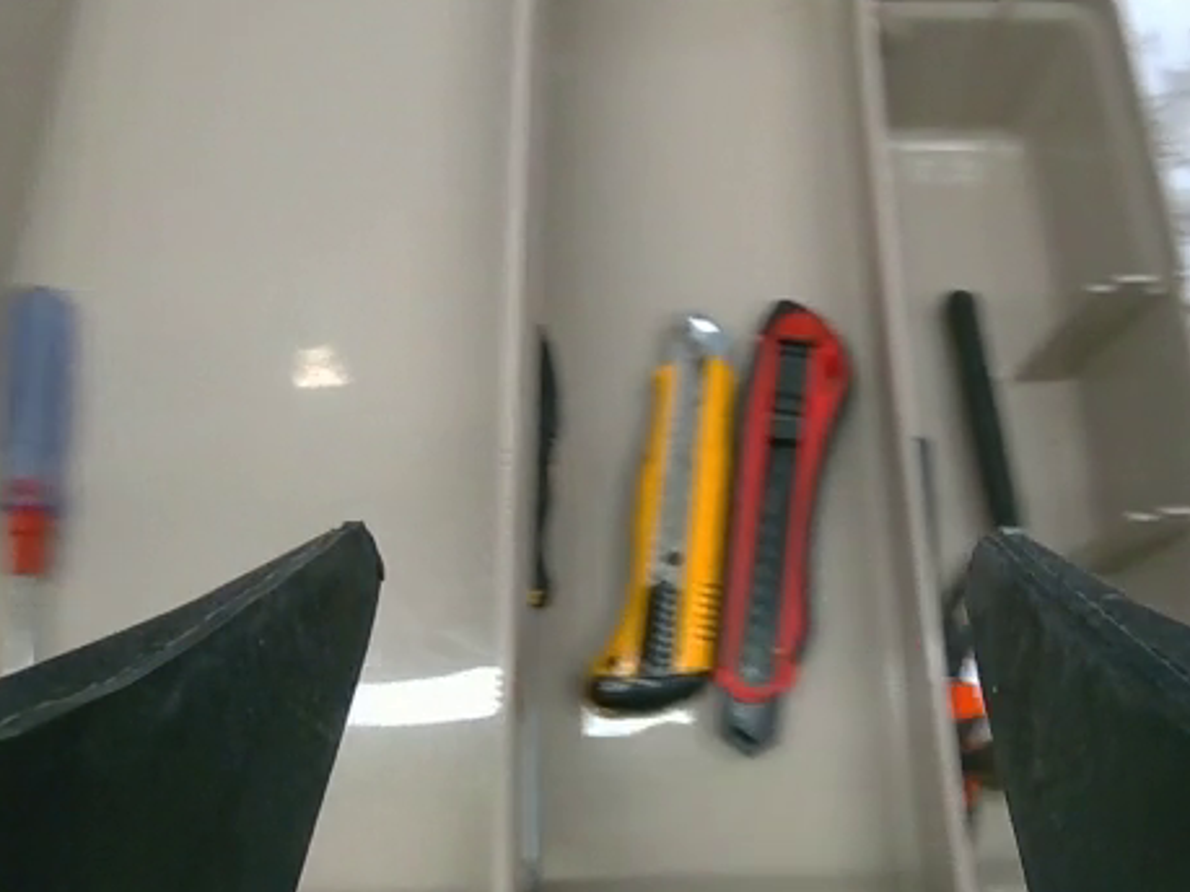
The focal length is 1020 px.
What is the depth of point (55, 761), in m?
0.076
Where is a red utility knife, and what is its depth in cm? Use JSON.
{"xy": [797, 385], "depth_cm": 36.1}
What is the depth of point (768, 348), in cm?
36.8
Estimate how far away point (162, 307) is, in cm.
30.8
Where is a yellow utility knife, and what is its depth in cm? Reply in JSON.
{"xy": [657, 657], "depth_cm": 33.0}
